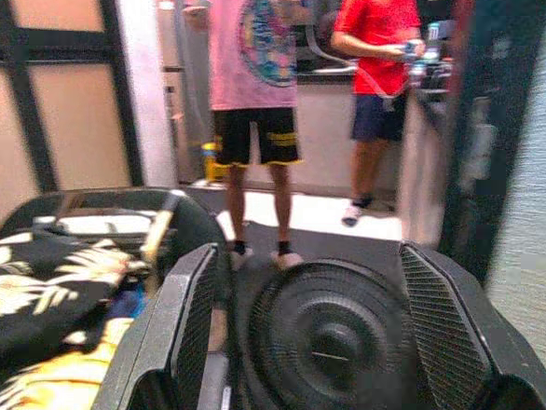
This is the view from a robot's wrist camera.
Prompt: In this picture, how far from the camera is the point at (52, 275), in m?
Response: Around 0.419m.

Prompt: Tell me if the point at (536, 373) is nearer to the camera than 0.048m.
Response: no

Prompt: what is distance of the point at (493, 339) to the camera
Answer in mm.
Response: That's 72mm.

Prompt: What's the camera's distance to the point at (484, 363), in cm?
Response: About 6.9cm from the camera.

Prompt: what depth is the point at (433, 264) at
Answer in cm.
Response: 9.4cm, roughly.

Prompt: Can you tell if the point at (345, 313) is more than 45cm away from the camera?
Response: yes

